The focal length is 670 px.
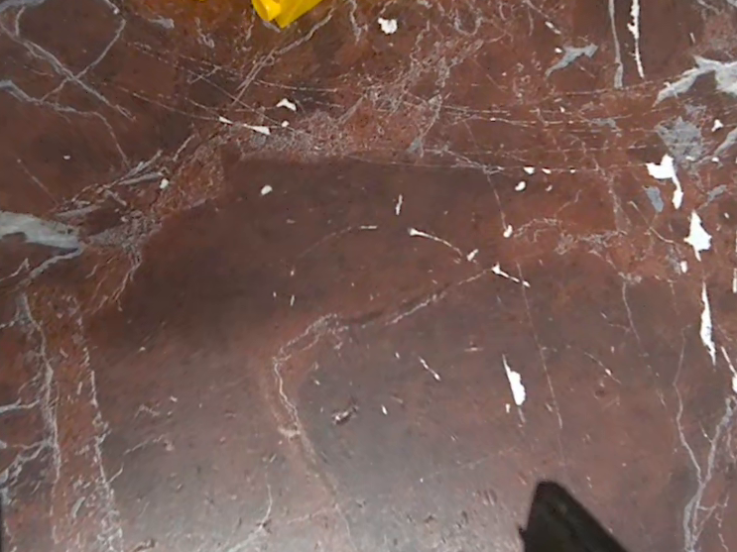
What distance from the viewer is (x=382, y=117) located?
0.687ft

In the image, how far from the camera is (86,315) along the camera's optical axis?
182 millimetres

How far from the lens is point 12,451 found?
177 mm

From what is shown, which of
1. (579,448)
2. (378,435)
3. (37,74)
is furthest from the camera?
(579,448)

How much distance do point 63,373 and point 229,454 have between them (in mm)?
52

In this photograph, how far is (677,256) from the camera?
24.8cm

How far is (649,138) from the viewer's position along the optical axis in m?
0.243

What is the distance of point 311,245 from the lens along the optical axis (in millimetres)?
203

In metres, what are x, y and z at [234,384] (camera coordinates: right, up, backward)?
(-0.040, -0.028, -0.197)

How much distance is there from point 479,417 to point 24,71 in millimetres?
168

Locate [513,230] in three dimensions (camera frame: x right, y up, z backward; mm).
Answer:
(45, 16, -226)

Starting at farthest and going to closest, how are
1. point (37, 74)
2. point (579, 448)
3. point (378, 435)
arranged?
point (579, 448) > point (378, 435) > point (37, 74)

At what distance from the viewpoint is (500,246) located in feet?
0.738

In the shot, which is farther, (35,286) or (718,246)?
(718,246)

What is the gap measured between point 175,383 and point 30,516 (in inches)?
1.93

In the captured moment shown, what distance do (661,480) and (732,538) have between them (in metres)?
0.031

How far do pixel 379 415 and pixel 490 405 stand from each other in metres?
0.036

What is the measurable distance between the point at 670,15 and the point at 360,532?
194mm

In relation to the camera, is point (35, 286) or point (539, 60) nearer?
point (35, 286)

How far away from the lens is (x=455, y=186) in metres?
0.219

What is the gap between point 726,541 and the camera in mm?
255

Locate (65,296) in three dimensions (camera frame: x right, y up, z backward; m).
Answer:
(-0.085, -0.006, -0.179)

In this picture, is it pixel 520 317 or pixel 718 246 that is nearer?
pixel 520 317
